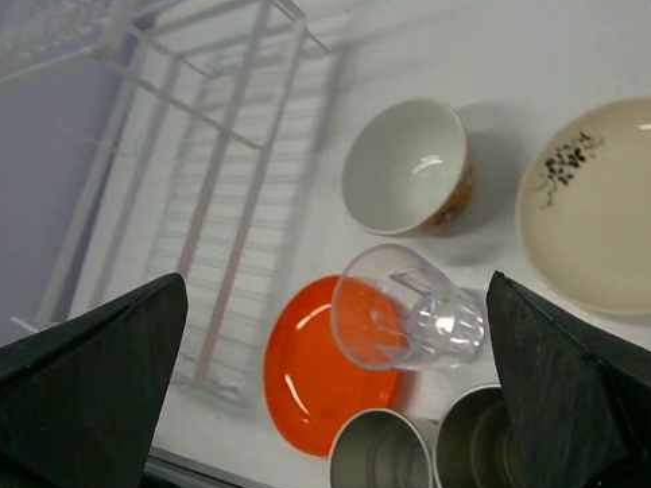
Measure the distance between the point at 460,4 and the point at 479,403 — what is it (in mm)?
384

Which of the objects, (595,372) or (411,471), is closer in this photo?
(595,372)

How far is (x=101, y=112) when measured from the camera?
95.1 centimetres

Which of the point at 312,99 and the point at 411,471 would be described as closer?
the point at 411,471

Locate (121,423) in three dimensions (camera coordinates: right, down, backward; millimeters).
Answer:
(-42, 38, -114)

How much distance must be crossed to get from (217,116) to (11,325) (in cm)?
45.1

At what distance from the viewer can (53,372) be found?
8.9 cm

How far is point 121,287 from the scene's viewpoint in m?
0.763

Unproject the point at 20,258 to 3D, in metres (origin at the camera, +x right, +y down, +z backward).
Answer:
(-0.470, 0.021, -0.838)

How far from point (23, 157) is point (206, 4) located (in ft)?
1.256

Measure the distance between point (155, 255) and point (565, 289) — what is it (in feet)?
1.790

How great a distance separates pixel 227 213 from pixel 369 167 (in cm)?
25.1

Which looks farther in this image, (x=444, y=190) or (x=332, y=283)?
(x=332, y=283)

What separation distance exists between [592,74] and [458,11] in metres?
0.165

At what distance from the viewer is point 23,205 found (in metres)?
0.846

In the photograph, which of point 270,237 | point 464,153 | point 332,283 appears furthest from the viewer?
point 270,237

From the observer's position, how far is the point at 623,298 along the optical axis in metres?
0.327

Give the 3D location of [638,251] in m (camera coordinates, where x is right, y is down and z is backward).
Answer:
(0.203, 0.005, -0.331)

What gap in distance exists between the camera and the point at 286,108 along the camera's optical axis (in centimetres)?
63.6

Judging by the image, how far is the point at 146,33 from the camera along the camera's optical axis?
939mm

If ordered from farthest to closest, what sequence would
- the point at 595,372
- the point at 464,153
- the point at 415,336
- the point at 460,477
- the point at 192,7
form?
1. the point at 192,7
2. the point at 415,336
3. the point at 464,153
4. the point at 460,477
5. the point at 595,372

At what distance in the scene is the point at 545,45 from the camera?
0.426 meters

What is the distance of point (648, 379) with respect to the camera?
7.4 centimetres
